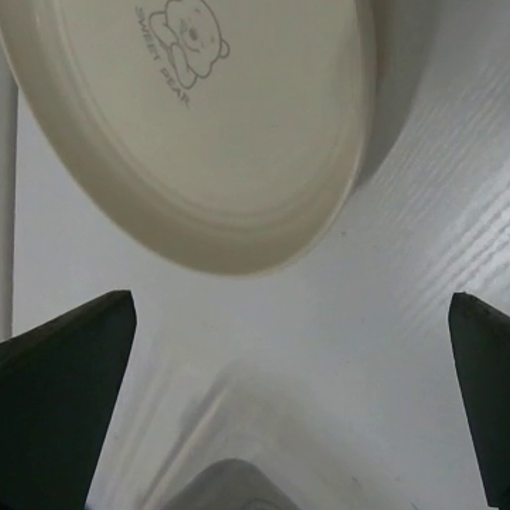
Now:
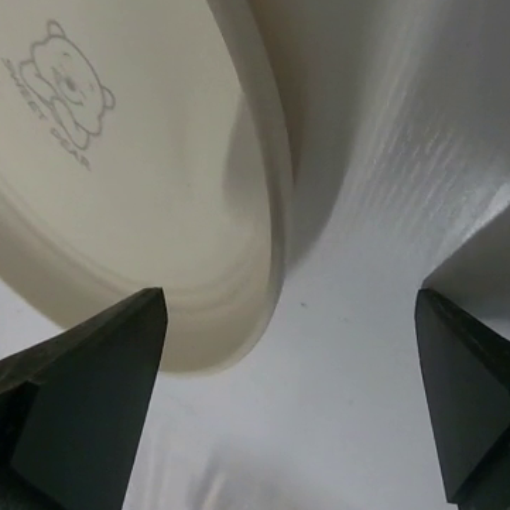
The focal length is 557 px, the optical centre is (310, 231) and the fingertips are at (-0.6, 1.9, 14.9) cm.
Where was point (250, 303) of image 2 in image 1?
[308, 221]
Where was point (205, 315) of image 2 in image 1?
[256, 235]
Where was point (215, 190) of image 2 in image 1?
[298, 130]
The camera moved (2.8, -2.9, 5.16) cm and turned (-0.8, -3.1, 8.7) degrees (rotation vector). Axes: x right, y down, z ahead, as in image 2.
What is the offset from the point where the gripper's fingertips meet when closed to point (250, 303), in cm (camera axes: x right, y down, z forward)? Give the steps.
Same point in image 1: (308, 221)
Lens distortion: small
Corrected for the turn = (308, 221) rotated by (0.8, 3.1, -8.7) degrees = (336, 211)
Parallax in y = 211 - 303 = -92 px
Pixels from centre = 211 - 231 = -20 px
Depth = (focal length * move down - pixels from centre * move ahead) / parallax = (557 * (-2.9) - (-20) * 5.16) / (-92) = (-1615.3 - (-103.2)) / (-92) = -1512.1 / (-92) = 16.4 cm
Right of the camera = (x - centre x) * depth / focal length = (250 - 310) * 16.4 / 557 = -1.8 cm
Down from the camera = (y - centre y) * depth / focal length = (303 - 231) * 16.4 / 557 = 2.1 cm
From the fingertips = (right, down, depth) - fingertips = (-1.8, 2.1, 16.4) - (-0.6, 1.9, 14.9) = (-1.2, 0.2, 1.5) cm
Between the fingers? maybe
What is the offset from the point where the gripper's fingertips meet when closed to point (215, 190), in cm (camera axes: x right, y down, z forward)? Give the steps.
Same point in image 1: (298, 130)
Lens distortion: small
Corrected for the turn = (298, 130) rotated by (0.8, 3.1, -8.7) degrees = (312, 123)
Parallax in x = 312 - 215 = 97 px
Pixels from centre = 312 - 310 = 2 px
Depth = (focal length * move right - pixels from centre * move ahead) / parallax = (557 * 2.8 - 2 * 5.16) / 97 = (1559.6 - 10.32) / 97 = 1549.28 / 97 = 16.0 cm
Right of the camera = (x - centre x) * depth / focal length = (215 - 310) * 16.0 / 557 = -2.7 cm
Down from the camera = (y - centre y) * depth / focal length = (190 - 231) * 16.0 / 557 = -1.2 cm
From the fingertips = (right, down, depth) - fingertips = (-2.7, -1.2, 16.0) - (-0.6, 1.9, 14.9) = (-2.1, -3.1, 1.1) cm
Between the fingers? no
